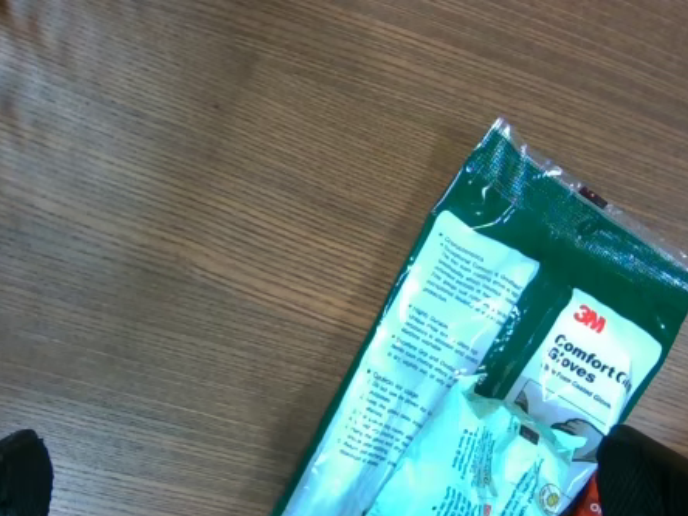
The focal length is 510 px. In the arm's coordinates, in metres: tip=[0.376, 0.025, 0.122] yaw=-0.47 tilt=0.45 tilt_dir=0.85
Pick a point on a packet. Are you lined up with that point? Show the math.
Packet: pixel (532, 265)
Where the gripper would land: (297, 346)
Offset right in the image ≈ 0.105 m
Offset up in the image ≈ 0.039 m
Image right, in the arm's axes = (cos(yaw), sin(yaw)) = (cos(-0.47), sin(-0.47)) = (0.892, -0.453)
Image up, in the arm's axes = (-sin(yaw), cos(yaw)) = (0.453, 0.892)
Move = offset right * image right + offset up * image up = 0.105 * (0.892, -0.453) + 0.039 * (0.453, 0.892) = (0.111, -0.013) m
Target = tip + move = (0.376, 0.025) + (0.111, -0.013) = (0.487, 0.012) m
Distance to move = sqrt(0.111^2 + (-0.013)^2) = 0.112 m
Lined up (within 0.02 m)? 0.112 >= 0.02, so no
